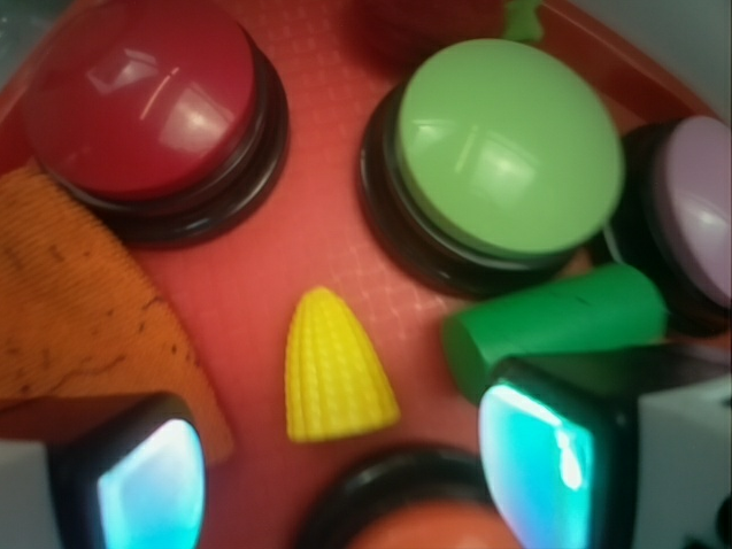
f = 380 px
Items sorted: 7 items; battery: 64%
Q: Let me know the depth of the surface at 275,153.
A: 12.5 cm.
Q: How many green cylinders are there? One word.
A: One
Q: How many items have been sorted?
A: 7 items have been sorted.
Q: How far off is the toy corn cob at pixel 334,368 from whoever took this picture?
A: 9.9 cm.
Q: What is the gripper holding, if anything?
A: The gripper isn't holding anything.
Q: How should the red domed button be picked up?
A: Grip it by the sides of its black base so the red dome isn't pressed.
